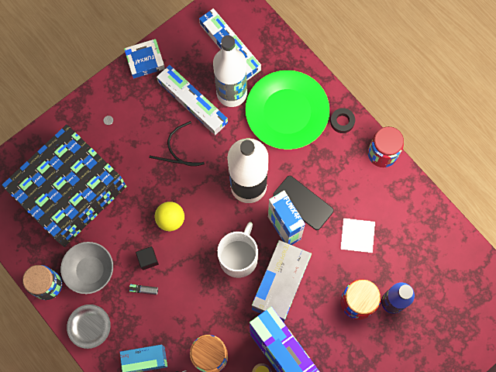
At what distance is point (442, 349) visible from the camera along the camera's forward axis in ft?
6.301

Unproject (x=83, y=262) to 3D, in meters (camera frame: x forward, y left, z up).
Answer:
(1.976, 0.390, -0.181)

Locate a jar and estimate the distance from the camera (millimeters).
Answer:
(42, 282), 1869 millimeters

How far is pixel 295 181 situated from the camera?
79.44 inches

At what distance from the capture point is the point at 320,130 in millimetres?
2041

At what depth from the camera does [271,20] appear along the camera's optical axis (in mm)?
2137

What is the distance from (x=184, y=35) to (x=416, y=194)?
707 mm

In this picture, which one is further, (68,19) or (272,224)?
(68,19)

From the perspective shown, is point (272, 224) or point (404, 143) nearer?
point (272, 224)

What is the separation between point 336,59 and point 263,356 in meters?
1.327

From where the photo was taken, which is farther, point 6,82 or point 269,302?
point 6,82

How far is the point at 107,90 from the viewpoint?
2.092 meters

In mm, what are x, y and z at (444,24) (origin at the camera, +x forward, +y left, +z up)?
(2943, -693, 570)

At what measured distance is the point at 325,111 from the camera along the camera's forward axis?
205.5 centimetres

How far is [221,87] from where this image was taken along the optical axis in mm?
1968

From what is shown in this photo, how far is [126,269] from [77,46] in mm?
1222

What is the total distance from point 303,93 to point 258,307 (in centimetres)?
55.9

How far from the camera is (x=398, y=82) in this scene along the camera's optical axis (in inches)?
113.71
